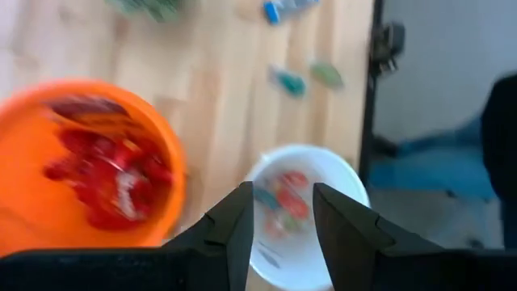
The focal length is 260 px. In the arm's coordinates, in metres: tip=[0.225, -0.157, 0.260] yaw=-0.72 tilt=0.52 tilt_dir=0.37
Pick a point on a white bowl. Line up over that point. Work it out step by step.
White bowl: at (286, 259)
Going straight down, the gripper lands at: (220, 180)
Error right in the image: about 0.073 m
Error up in the image: about -0.093 m
Image right, in the arm's axes = (cos(yaw), sin(yaw)) = (cos(-0.72), sin(-0.72)) = (0.752, -0.659)
Image up, in the arm's axes = (-sin(yaw), cos(yaw)) = (0.659, 0.752)
Move = error right * image right + error up * image up = 0.073 * (0.752, -0.659) + (-0.093) * (0.659, 0.752) = (-0.006, -0.118) m
Goal = tip + move = (0.225, -0.157) + (-0.006, -0.118) = (0.219, -0.275) m
Distance to move = sqrt((-0.006)^2 + (-0.118)^2) = 0.118 m
Lined up before the move (within 0.02 m)? 0.118 >= 0.02, so no
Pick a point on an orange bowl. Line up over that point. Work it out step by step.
Orange bowl: at (44, 223)
Going straight down, the gripper lands at: (220, 180)
Error right in the image: about -0.177 m
Error up in the image: about -0.038 m
Image right, in the arm's axes = (cos(yaw), sin(yaw)) = (cos(-0.72), sin(-0.72)) = (0.752, -0.659)
Image up, in the arm's axes = (-sin(yaw), cos(yaw)) = (0.659, 0.752)
Move = error right * image right + error up * image up = -0.177 * (0.752, -0.659) + (-0.038) * (0.659, 0.752) = (-0.158, 0.088) m
Goal = tip + move = (0.225, -0.157) + (-0.158, 0.088) = (0.067, -0.069) m
Distance to move = sqrt((-0.158)^2 + 0.088^2) = 0.181 m
Lined up before the move (within 0.02 m)? 0.181 >= 0.02, so no
